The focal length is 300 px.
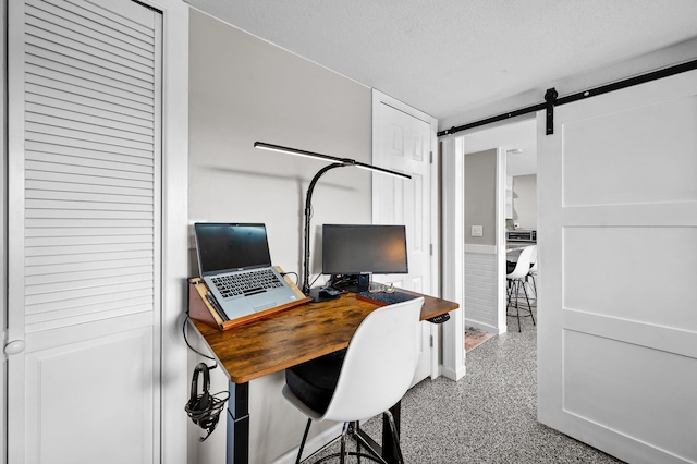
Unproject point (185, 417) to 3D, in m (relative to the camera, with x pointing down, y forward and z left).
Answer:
(0.81, 1.29, 0.71)

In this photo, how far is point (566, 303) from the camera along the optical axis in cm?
193

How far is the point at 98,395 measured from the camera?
1117 millimetres

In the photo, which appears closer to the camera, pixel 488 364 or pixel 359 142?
pixel 359 142

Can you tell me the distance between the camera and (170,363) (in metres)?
1.27

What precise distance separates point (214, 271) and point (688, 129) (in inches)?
96.1

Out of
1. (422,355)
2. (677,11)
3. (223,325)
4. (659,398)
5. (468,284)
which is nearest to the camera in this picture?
(223,325)

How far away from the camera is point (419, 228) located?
2.52m

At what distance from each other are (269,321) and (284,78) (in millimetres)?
1304

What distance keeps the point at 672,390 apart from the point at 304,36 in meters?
2.68

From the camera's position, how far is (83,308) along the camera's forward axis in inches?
43.1

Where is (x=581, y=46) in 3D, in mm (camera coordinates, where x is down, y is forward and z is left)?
(-998, 1596, -1249)

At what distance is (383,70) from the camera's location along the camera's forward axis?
1.86m

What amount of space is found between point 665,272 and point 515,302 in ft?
11.1

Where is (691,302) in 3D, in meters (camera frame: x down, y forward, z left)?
(0.36, 1.53, -1.76)

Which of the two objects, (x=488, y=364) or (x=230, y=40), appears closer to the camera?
(x=230, y=40)

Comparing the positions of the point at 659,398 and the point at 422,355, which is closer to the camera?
the point at 659,398

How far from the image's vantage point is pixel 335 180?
1910 mm

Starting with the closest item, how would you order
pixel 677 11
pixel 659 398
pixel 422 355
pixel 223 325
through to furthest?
pixel 223 325 → pixel 677 11 → pixel 659 398 → pixel 422 355

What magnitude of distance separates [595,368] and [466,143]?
262cm

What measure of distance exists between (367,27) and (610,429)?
263 cm

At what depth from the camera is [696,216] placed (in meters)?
1.50

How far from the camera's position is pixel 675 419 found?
1560 millimetres
